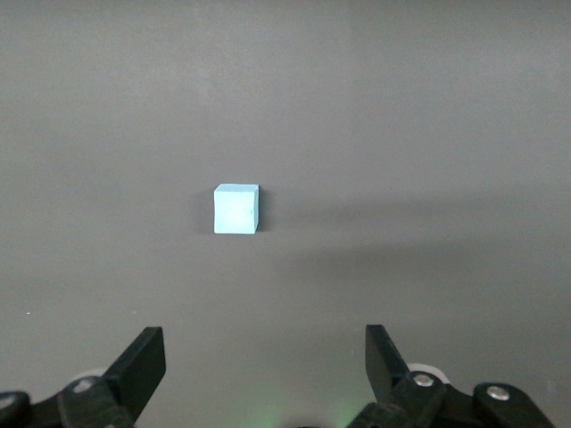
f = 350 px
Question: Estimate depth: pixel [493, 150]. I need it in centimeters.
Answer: Looks like 52.0 cm.

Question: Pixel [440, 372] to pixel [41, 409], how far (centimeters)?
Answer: I get 66.3 cm.

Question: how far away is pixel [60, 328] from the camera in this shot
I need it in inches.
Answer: Looks like 24.0 in.

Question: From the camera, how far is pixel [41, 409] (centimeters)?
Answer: Approximately 10.3 cm.

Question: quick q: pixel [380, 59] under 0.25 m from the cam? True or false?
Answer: False.

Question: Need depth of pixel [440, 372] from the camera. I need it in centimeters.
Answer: 62.1 cm.

